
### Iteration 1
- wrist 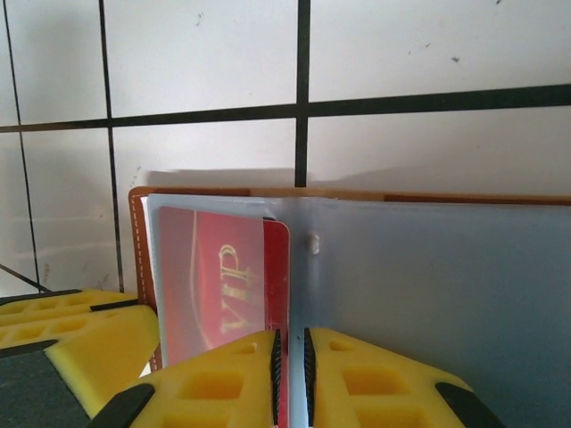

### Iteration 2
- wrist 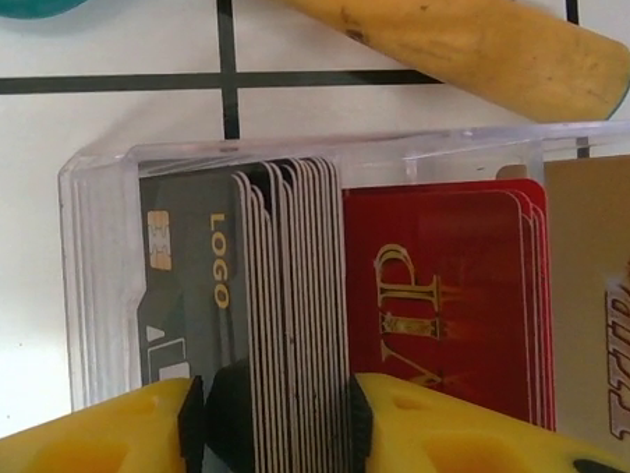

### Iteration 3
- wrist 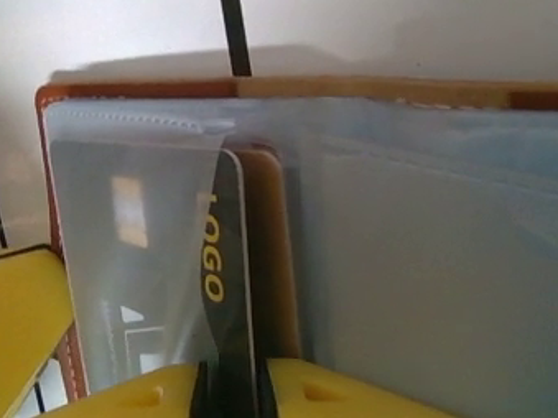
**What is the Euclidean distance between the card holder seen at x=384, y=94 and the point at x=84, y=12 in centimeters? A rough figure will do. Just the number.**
7

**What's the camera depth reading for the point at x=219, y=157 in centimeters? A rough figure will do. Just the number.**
9

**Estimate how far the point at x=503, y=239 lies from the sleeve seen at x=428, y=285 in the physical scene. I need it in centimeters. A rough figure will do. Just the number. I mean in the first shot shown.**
2

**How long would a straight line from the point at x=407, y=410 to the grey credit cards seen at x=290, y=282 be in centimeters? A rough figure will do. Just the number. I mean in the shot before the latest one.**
3

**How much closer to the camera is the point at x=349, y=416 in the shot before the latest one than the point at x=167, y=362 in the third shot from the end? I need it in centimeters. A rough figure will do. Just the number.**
5

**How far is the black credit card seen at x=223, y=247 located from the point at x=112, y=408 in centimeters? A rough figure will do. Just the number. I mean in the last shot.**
3

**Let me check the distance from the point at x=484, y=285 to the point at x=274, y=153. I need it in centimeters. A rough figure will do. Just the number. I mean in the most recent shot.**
3

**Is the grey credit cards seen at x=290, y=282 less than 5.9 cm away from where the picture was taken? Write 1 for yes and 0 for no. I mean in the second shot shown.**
0

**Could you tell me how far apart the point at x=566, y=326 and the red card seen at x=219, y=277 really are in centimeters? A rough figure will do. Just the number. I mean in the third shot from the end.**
9

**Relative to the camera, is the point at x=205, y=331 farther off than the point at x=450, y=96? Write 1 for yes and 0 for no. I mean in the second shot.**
0

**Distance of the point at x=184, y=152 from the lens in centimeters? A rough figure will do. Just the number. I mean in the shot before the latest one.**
13

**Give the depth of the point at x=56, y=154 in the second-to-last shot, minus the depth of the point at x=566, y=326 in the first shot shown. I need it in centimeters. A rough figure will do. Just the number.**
6

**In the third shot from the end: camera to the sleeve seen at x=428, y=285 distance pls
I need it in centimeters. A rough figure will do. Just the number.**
8

